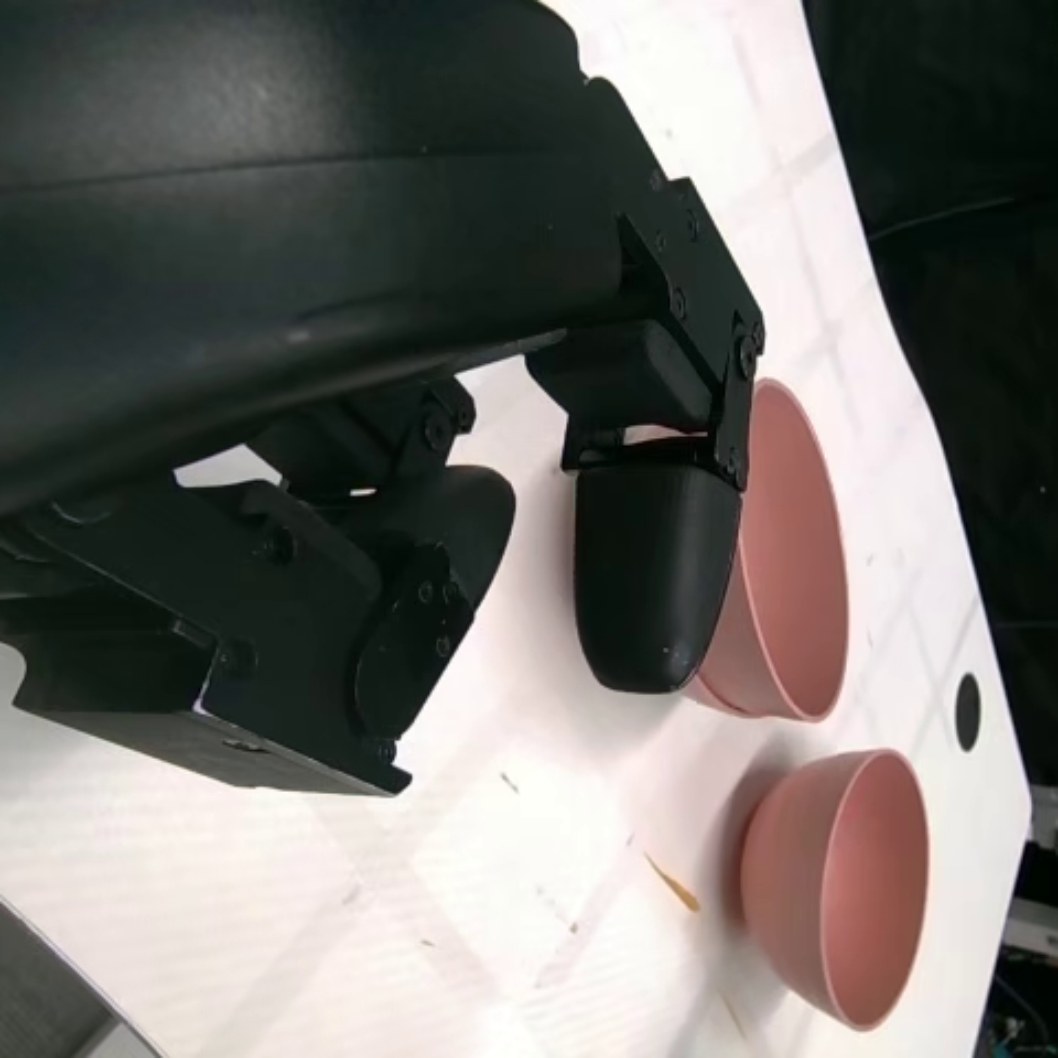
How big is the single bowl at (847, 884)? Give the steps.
Actual span ≈ 10.3 cm
Edge pixels: (834, 754), (834, 1017)
Span in the image = 1017 − 754 = 263 px
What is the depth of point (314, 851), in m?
0.230
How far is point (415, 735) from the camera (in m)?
0.259
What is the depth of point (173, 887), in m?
0.201
